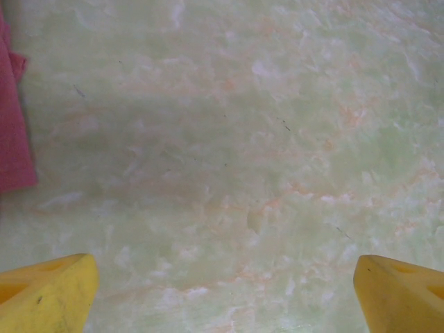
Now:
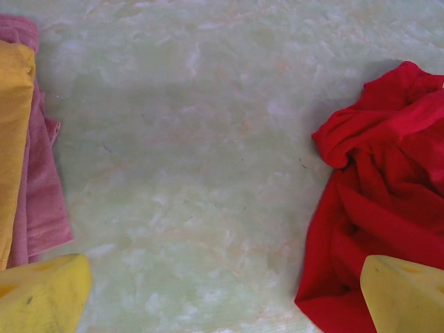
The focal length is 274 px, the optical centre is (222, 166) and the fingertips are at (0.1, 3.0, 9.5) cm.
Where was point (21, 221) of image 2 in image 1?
out of view
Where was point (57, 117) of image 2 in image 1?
[25, 54]
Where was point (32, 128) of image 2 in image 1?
out of view
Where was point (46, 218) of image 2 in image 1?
[7, 159]
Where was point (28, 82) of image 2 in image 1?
out of view
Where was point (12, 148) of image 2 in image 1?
out of view
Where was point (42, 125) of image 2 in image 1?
[5, 56]
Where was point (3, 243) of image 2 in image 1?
out of view
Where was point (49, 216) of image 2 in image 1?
[11, 156]
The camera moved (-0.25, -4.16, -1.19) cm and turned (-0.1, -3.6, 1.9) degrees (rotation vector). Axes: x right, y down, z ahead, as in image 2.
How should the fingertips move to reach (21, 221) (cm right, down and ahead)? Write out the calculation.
Match in image 1: out of view, so can't triangulate
Depth by eye: about 19.4 cm
Right of the camera: about -14.4 cm
Down from the camera: about 4.0 cm
From the fingertips = (right, down, depth) - fingertips = (-14.4, 4.0, 19.4) - (0.1, 3.0, 9.5) = (-14.5, 1.0, 9.9) cm
Would closing now pinch that exact spot? no
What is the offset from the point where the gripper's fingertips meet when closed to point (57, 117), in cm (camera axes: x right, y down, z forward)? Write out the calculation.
Match in image 1: (25, 54)
Lens distortion: small
Without the rotation = (25, 54) rotated by (0.1, 3.6, -1.9) degrees = (47, 64)
Parallax in y = 64 - 117 = -53 px
Pixels from centre = 64 - 166 = -102 px
Depth = (focal length * move down - pixels from centre * move ahead) / parallax = (274 * (-4.16) - (-102) * (-1.19)) / (-53) = (-1139.84 - 121.38) / (-53) = -1261.22 / (-53) = 23.8 cm
Right of the camera = (x - centre x) * depth / focal length = (57 - 222) * 23.8 / 274 = -14.3 cm
Down from the camera = (y - centre y) * depth / focal length = (117 - 166) * 23.8 / 274 = -4.3 cm
From the fingertips = (right, down, depth) - fingertips = (-14.3, -4.3, 23.8) - (0.1, 3.0, 9.5) = (-14.4, -7.3, 14.3) cm
Would closing now pinch that exact spot? no
